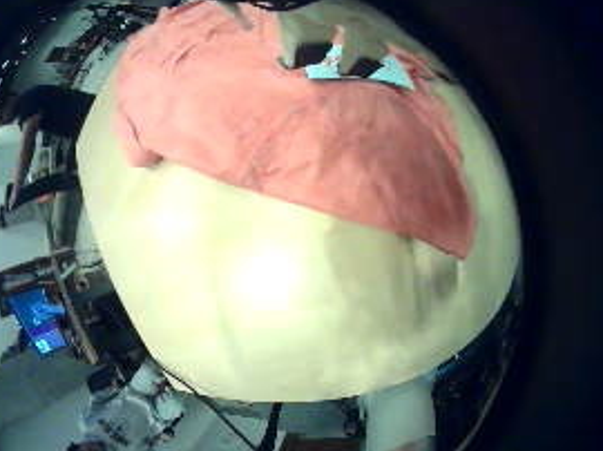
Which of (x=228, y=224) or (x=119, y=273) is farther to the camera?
(x=119, y=273)

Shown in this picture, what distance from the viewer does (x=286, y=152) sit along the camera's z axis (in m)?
0.133

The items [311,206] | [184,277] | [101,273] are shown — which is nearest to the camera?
[311,206]

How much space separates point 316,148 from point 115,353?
222.7 centimetres

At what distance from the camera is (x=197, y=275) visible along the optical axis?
0.502 ft

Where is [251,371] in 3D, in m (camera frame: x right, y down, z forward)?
(-0.045, 0.181, 0.153)

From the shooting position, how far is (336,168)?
13.2 cm

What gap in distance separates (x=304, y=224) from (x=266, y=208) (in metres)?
0.034

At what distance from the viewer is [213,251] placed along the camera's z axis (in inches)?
5.91

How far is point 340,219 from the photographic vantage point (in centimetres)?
14.0

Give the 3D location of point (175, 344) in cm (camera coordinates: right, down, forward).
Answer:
(-18.5, 19.0, 16.5)

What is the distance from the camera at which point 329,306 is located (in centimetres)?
14.3

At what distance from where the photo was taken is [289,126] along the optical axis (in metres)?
0.133

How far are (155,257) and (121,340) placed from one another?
6.729 feet

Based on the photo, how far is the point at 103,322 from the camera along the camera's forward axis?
0.668m

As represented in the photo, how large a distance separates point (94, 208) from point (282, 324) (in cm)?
42.7

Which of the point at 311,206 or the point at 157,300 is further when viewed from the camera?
the point at 157,300
